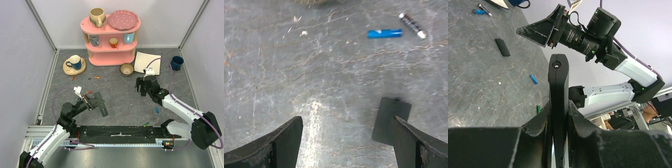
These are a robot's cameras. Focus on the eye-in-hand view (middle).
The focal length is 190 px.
Input: Is the separation between the blue battery @ x=384, y=33 and the tool tip below 0.2 m?
Output: yes
